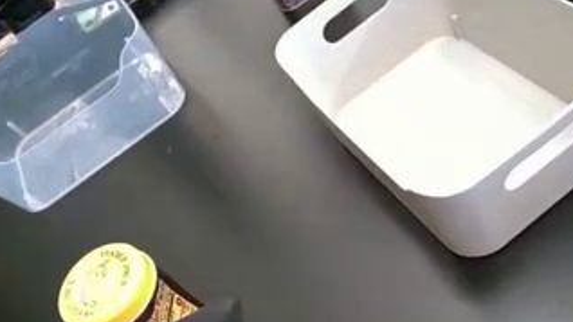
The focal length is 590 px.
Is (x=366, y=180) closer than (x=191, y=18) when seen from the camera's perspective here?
Yes

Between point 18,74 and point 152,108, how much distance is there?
0.158 meters

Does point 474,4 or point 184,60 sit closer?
point 474,4

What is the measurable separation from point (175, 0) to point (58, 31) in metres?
0.148

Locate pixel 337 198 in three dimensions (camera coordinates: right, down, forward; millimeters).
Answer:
(38, 28, 422)

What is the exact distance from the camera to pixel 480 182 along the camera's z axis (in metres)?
0.280

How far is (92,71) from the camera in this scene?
657mm

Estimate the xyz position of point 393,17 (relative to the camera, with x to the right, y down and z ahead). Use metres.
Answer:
(0.081, -0.107, 0.442)

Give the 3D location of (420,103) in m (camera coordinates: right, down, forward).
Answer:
(0.102, -0.043, 0.438)

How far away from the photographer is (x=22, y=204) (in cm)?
56.3

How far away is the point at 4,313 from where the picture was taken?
0.506 m

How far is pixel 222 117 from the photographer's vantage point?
54.3cm

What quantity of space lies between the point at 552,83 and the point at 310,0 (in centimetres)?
28.4

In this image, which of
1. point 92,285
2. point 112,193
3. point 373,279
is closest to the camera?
point 92,285

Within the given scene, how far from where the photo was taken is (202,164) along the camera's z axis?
0.514m

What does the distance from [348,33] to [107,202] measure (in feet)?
0.853

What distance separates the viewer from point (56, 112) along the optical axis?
0.663m

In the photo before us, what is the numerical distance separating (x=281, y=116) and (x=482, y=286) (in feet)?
0.794

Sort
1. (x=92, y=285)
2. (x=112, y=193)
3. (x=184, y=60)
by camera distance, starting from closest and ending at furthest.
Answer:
(x=92, y=285), (x=112, y=193), (x=184, y=60)

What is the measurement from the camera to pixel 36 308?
19.38 inches

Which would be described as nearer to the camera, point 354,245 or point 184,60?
point 354,245

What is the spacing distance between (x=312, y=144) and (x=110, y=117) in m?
0.199

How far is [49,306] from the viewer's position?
487 millimetres
